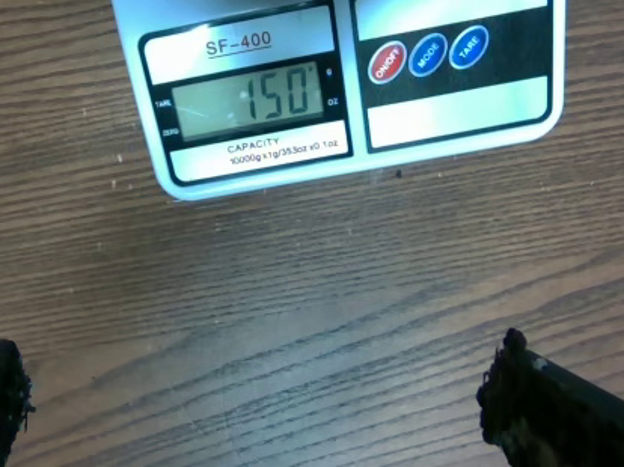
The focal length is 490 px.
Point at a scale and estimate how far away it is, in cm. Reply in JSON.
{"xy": [339, 53], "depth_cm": 17.1}
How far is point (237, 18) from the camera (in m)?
0.17
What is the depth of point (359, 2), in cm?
16.5
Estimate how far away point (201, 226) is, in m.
0.20
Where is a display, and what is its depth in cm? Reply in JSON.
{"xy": [252, 100], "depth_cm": 17.5}
